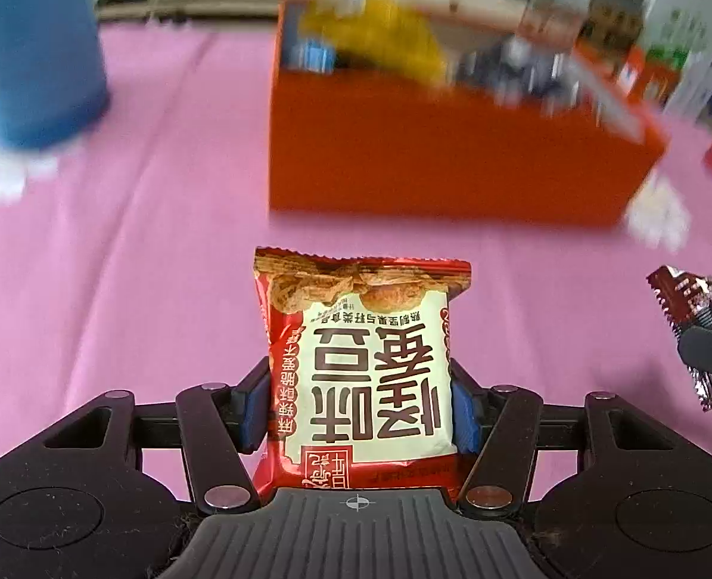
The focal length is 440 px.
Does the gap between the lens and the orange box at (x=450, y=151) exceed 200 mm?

yep

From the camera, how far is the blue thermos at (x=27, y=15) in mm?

204

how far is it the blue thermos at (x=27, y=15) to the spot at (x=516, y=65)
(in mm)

368

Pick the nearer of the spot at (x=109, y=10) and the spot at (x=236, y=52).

spot at (x=236, y=52)

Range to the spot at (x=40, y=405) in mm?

180

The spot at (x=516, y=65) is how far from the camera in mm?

289

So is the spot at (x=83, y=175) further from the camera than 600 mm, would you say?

nope

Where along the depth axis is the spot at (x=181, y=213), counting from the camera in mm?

266

